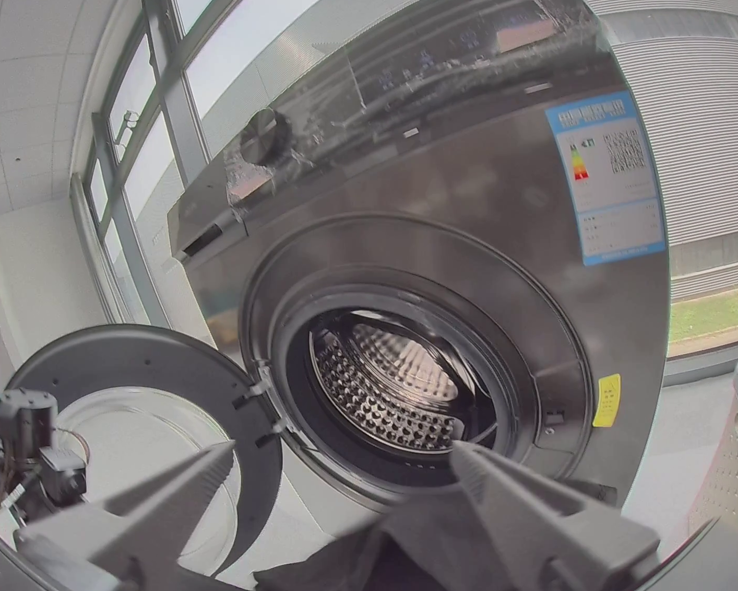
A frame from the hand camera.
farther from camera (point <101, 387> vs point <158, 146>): point <158, 146>
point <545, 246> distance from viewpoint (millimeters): 177
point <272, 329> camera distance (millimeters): 349
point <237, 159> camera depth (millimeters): 270
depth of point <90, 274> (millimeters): 2379
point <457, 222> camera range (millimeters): 200
